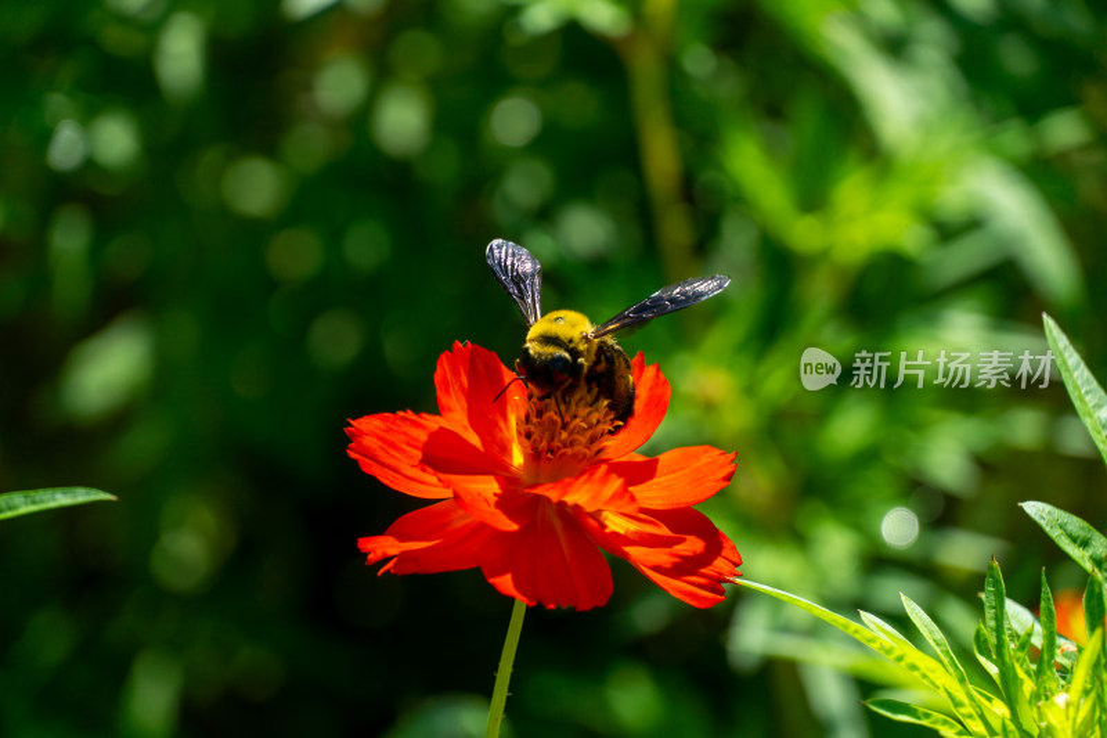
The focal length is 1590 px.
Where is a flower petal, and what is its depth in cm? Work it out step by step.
Location: (670, 557)
Opposite edges: (594, 518), (734, 576)
Apparent span = √((734 − 594)² + (576 − 518)²) = 152 px
Actual span ≈ 2.0 cm
Depth = focal length × actual span / apparent span = 1590 × 2.0 / 152 = 20.9 cm
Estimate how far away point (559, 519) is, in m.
0.225
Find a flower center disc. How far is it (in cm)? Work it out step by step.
Location: (563, 431)
Opposite edges: (523, 478), (598, 389)
Apparent span = √((598 − 523)² + (478 − 389)²) = 116 px
Actual span ≈ 1.8 cm
Depth = focal length × actual span / apparent span = 1590 × 1.8 / 116 = 24.7 cm
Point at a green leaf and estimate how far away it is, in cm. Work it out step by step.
Location: (887, 648)
Opposite edges: (740, 579), (981, 723)
Apparent span = √((981 − 740)² + (723 − 579)²) = 281 px
Actual span ≈ 3.3 cm
Depth = focal length × actual span / apparent span = 1590 × 3.3 / 281 = 18.7 cm
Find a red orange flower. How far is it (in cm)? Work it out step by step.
Location: (545, 488)
Opposite edges: (349, 446), (734, 546)
Apparent span = √((734 − 349)² + (546 − 446)²) = 398 px
Actual span ≈ 5.5 cm
Depth = focal length × actual span / apparent span = 1590 × 5.5 / 398 = 22.0 cm
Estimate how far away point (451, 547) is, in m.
0.211
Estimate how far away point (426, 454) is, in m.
0.217
